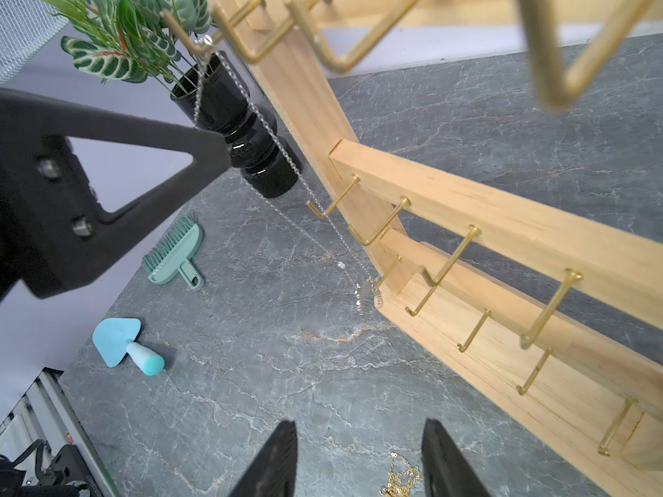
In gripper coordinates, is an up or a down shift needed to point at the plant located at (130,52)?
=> You'd move up.
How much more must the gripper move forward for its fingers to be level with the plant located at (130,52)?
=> About 0.342 m, forward only.
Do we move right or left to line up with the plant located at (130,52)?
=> The plant located at (130,52)? left.
